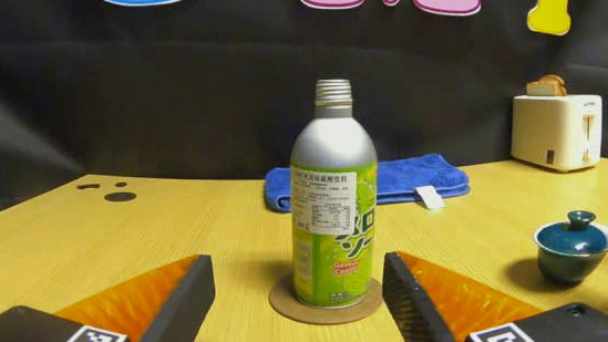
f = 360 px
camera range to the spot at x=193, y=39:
49 cm.
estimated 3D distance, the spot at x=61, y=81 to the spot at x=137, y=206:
28 cm.
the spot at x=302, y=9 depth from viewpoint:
48 cm.
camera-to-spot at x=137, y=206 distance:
49 cm.
